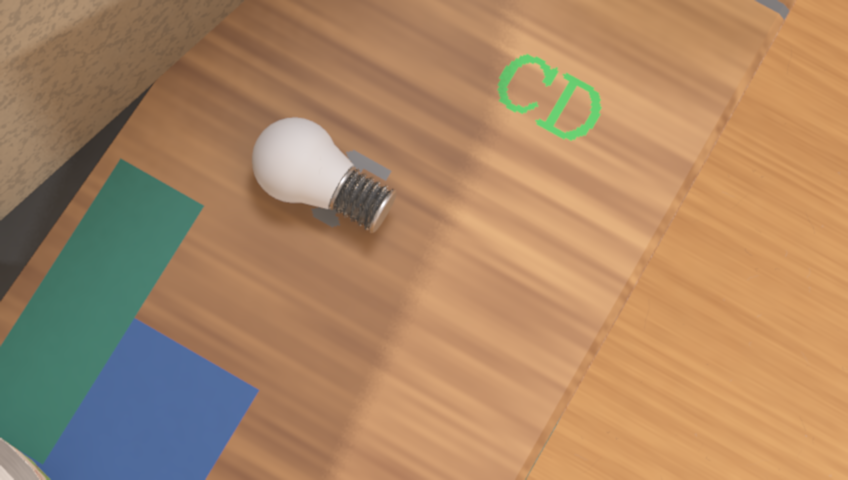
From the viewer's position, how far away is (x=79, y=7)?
0.41m

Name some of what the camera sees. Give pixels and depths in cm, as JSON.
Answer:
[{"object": "bulb", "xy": [317, 173], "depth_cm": 45.5}]

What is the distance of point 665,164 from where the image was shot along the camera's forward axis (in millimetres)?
474

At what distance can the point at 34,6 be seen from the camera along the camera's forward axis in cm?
39.2

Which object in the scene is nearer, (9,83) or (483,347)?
(9,83)

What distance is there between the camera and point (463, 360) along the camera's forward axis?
46.2 cm

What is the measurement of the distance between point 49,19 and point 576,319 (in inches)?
5.67

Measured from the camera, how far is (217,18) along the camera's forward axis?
47.8cm

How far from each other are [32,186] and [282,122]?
6.3cm

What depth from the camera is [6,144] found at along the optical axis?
1.430ft

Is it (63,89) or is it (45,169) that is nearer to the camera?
(63,89)

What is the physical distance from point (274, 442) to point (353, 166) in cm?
6.7

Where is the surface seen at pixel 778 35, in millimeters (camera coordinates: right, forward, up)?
(246, 1360, 142)

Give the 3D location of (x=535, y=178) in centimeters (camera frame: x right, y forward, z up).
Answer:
(2.7, 47.3, 1.5)

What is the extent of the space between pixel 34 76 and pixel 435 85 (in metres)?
0.10

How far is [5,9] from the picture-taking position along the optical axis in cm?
38.3

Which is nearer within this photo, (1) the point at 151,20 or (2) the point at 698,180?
(1) the point at 151,20

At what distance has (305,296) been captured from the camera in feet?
1.53
